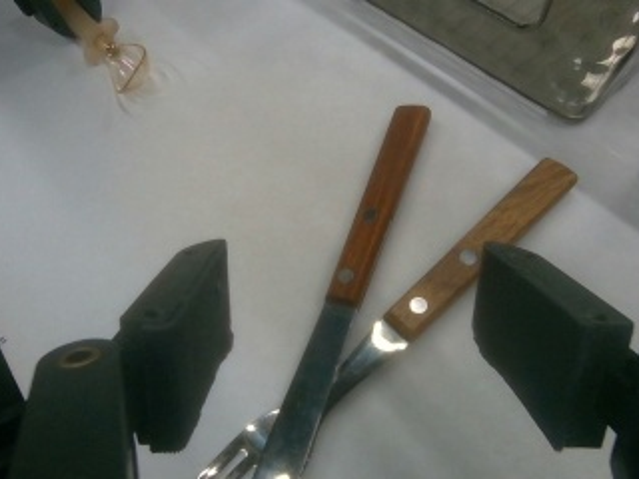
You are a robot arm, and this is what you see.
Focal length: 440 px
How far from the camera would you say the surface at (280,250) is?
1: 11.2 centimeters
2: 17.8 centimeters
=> 2
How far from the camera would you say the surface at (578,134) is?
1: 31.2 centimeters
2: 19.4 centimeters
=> 2
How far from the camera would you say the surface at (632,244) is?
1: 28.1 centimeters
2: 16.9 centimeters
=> 2
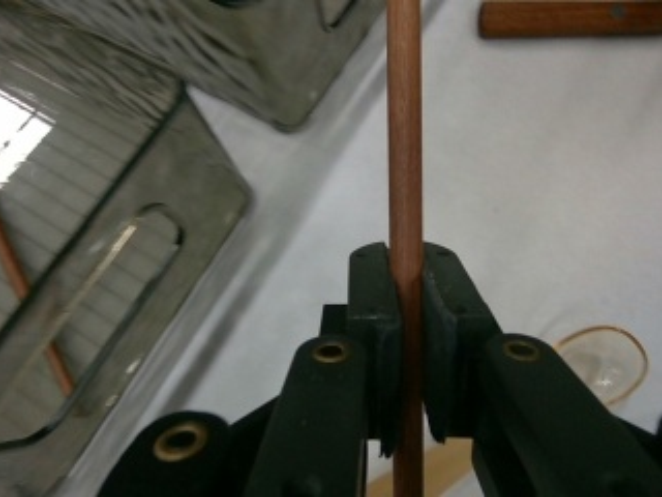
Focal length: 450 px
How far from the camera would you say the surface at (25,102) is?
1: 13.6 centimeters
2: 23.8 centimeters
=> 2
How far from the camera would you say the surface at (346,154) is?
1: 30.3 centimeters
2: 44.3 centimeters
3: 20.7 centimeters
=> 3
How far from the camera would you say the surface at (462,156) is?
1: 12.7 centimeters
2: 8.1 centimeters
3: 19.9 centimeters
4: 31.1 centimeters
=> 3
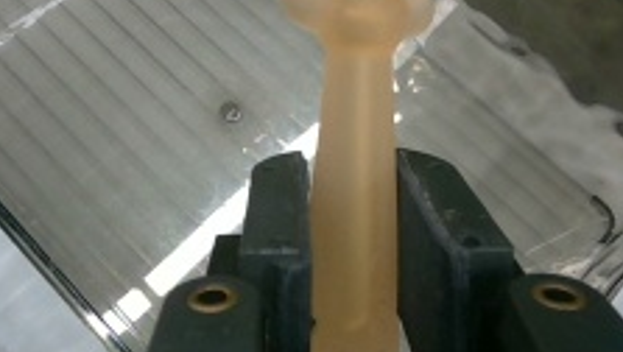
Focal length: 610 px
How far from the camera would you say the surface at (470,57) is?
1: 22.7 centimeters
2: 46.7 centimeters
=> 1
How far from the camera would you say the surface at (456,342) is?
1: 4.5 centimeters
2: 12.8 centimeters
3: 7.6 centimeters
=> 3
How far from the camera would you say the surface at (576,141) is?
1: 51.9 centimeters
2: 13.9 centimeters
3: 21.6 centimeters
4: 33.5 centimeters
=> 3
